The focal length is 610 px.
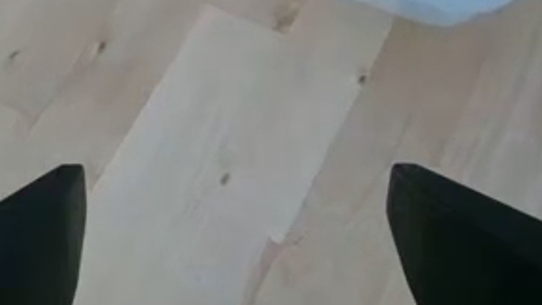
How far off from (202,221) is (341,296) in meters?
0.071

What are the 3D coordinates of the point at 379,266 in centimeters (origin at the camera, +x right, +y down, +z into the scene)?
(4.6, 5.0, 28.5)

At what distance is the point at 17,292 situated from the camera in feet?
0.241

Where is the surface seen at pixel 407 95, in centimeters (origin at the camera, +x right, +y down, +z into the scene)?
(6.5, -2.9, 30.9)

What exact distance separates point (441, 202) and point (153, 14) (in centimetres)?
26.3

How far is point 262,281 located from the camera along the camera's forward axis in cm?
28.3

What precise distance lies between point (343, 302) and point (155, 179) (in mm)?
103

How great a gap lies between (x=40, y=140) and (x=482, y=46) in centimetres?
23.0

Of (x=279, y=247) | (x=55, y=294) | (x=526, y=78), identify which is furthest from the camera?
(x=526, y=78)

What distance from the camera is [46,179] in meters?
0.096

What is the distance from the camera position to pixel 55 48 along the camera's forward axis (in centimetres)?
32.1

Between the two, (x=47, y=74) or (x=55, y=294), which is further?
(x=47, y=74)

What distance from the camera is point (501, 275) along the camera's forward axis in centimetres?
8.1

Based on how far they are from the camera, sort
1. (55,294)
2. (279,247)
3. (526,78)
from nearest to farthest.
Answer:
(55,294), (279,247), (526,78)

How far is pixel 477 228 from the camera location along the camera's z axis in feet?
0.279

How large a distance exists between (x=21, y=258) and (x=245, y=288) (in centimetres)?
21.6

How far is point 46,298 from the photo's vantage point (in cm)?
8.4

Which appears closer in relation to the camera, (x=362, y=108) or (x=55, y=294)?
(x=55, y=294)

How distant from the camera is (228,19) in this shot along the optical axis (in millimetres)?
324

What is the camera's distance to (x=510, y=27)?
0.319m

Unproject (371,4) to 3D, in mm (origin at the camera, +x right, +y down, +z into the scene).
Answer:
(52, -78, 326)

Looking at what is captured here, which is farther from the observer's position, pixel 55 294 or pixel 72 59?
pixel 72 59

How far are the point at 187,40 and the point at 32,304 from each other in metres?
0.256
